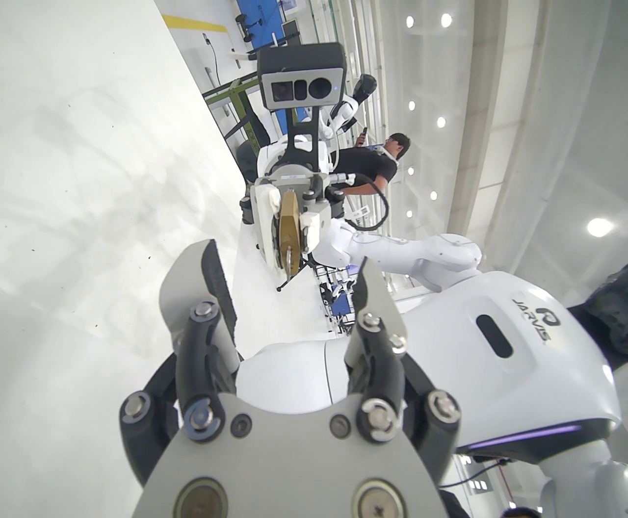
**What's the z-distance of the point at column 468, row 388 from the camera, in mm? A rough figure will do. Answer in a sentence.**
The point at column 468, row 388 sits about 318 mm away.

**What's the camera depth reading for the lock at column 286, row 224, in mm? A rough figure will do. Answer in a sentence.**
It's roughly 136 mm from the lens.

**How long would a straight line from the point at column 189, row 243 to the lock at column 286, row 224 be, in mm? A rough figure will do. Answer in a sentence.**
The distance is about 263 mm.

